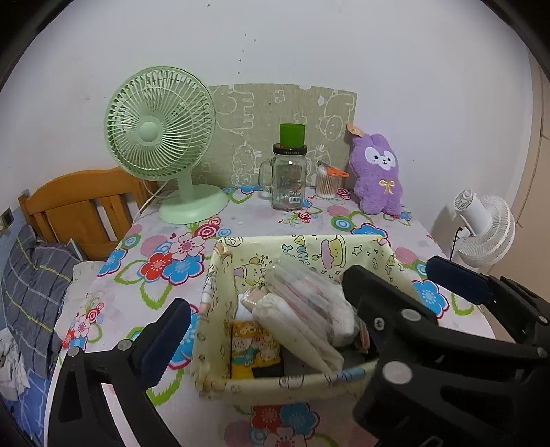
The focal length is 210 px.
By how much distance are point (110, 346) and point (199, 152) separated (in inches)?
13.60

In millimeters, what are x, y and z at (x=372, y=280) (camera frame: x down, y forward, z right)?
(17, 84, 42)

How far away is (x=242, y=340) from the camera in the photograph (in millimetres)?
198

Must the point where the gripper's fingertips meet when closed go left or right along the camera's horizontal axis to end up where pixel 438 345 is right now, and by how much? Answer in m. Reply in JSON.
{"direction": "right", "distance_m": 0.047}

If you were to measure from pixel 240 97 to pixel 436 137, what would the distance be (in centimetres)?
61.1

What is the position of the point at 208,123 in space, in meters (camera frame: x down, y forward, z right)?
(-0.195, 0.299, -0.115)

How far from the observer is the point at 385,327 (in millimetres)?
63

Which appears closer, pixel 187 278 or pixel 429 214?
pixel 187 278

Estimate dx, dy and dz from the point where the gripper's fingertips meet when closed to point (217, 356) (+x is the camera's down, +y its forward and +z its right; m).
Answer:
(0.058, 0.017, -0.048)

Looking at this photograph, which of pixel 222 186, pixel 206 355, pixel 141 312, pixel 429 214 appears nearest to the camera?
pixel 206 355

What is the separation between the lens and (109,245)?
0.638 m

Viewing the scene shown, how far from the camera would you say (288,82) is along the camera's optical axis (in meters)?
0.413

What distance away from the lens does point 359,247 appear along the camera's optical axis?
24.0 cm

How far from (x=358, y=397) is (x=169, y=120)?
45.0 centimetres

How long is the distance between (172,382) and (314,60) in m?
0.670

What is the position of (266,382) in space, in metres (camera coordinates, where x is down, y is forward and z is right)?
(0.088, 0.110, -0.007)

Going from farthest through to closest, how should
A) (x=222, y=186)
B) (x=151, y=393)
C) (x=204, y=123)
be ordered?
(x=222, y=186)
(x=204, y=123)
(x=151, y=393)

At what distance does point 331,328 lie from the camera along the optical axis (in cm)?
16.3

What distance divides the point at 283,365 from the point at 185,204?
15.81 inches

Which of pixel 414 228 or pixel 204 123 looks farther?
pixel 414 228

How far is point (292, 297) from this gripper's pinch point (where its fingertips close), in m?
0.050

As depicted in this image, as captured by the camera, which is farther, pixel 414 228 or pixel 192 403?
pixel 414 228

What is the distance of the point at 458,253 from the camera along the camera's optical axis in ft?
1.870

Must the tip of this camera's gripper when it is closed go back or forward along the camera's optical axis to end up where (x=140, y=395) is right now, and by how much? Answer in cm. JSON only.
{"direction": "back", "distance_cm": 8.8}

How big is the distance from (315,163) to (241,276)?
1.384ft

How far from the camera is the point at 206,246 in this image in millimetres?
369

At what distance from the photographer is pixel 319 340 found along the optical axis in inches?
6.11
